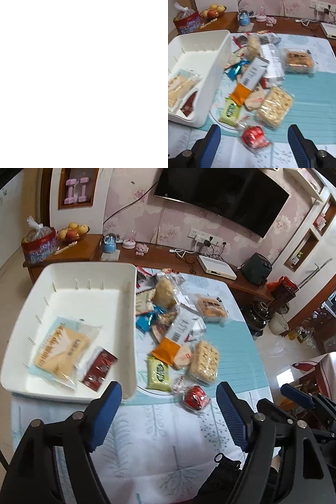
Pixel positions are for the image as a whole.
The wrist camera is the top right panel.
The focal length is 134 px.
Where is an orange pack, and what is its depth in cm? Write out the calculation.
Position in the image: (241, 94)
Edges: (234, 102), (263, 58)
Size in the image = √((263 - 234)² + (102 - 58)²) = 53 px
Actual size ≈ 12.7 cm
Distance from the camera = focal length · actual size / size in the image = 134 · 12.7 / 53 = 32.1 cm
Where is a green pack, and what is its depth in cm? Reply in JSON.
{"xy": [230, 110], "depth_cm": 31.8}
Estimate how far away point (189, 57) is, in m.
0.480
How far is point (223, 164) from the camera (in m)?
0.258
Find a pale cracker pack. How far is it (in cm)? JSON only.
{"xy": [179, 87], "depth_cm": 35.2}
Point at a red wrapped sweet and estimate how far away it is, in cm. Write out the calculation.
Position in the image: (254, 134)
Edges: (245, 145), (264, 132)
Size in the image = √((264 - 245)² + (145 - 132)²) = 23 px
Actual size ≈ 4.7 cm
Distance from the camera = focal length · actual size / size in the image = 134 · 4.7 / 23 = 27.4 cm
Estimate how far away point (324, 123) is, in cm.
29.0
